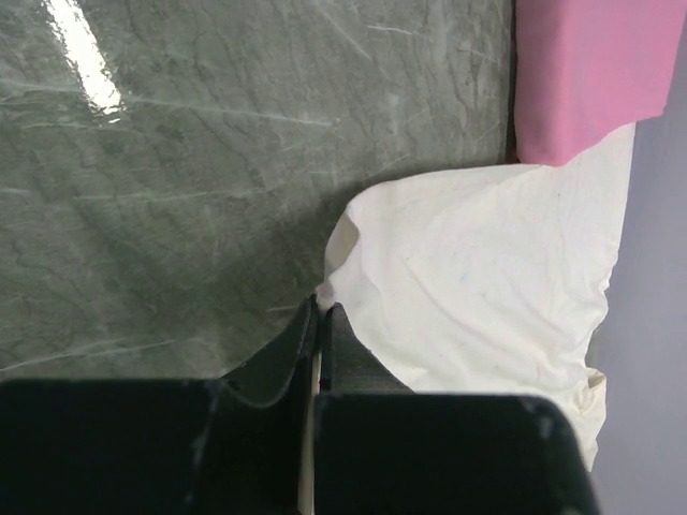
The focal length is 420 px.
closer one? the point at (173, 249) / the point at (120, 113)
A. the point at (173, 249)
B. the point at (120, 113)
B
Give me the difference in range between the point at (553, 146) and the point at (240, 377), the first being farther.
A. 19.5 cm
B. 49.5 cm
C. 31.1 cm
A
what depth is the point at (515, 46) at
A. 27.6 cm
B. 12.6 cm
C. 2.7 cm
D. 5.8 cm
A
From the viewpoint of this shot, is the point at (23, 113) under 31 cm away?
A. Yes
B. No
A
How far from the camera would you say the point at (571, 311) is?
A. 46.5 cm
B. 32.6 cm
A
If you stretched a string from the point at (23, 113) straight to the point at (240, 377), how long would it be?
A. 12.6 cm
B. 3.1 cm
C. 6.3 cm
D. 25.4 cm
A
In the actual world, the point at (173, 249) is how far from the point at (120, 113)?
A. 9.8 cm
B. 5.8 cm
B
